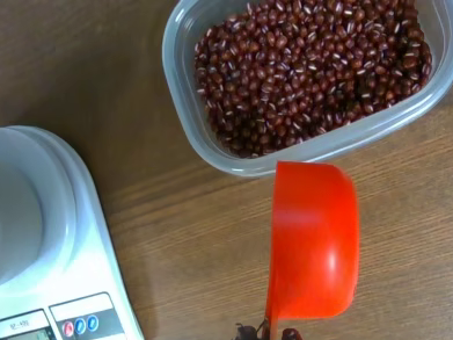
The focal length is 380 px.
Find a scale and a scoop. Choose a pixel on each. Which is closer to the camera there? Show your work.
Scale: pixel (60, 319), depth ≈ 32.9 cm
Scoop: pixel (315, 243), depth ≈ 9.8 cm
Depths: 9.8 < 32.9
Closer to the camera: scoop
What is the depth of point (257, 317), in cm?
29.9
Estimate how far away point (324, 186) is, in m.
0.105
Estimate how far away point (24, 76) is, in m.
0.350
